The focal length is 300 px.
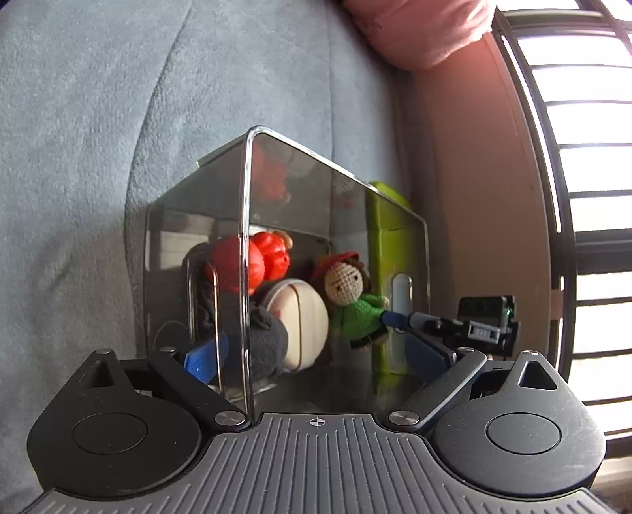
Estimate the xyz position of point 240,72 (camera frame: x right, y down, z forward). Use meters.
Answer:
(-0.088, -0.219, 0.287)

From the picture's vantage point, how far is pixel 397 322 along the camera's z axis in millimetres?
350

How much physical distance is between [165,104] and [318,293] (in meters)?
0.27

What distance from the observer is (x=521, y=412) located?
5.2 centimetres

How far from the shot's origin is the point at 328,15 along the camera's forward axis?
1.465ft

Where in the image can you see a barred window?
(585, 198)

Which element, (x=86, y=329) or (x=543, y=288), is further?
(x=543, y=288)

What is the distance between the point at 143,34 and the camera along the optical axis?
18.0 centimetres

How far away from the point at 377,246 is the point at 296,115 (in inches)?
9.18

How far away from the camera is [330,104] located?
1.409 ft

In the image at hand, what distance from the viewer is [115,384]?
0.215ft

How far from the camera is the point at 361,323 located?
1.204 feet

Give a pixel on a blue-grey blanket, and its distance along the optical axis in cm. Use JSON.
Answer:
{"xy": [119, 138], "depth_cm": 18.1}

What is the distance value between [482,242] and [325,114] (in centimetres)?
45.0

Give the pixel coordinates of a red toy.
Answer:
(257,261)

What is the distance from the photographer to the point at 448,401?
0.07 meters

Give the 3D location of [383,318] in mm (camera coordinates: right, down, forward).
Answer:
(85, 73, 361)

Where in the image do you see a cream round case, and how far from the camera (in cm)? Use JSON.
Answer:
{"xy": [304, 316], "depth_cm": 30.7}

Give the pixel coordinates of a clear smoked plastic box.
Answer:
[300,198]

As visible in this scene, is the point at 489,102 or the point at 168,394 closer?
the point at 168,394

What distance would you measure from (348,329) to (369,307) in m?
0.04

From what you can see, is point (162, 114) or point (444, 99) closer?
point (162, 114)
